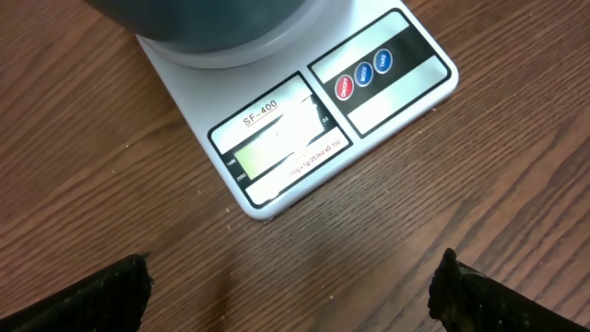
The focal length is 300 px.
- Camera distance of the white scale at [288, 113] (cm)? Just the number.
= 17.7
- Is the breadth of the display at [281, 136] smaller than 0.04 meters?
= No.
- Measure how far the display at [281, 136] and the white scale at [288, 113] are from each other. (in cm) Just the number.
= 1.4
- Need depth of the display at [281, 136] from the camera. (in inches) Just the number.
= 6.9
